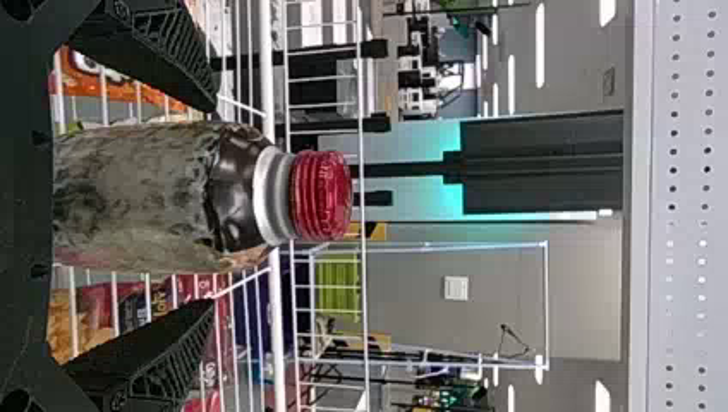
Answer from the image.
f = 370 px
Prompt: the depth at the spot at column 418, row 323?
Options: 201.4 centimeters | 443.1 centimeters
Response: 201.4 centimeters

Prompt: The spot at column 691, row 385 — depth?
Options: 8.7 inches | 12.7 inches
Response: 12.7 inches

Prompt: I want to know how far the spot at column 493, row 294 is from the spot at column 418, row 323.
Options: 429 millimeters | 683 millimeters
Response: 429 millimeters

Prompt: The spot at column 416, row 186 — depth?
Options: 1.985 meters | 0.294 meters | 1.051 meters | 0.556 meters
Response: 1.985 meters

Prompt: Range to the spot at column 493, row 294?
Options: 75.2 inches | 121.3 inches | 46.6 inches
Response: 75.2 inches

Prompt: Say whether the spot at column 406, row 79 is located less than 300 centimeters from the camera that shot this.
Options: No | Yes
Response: No

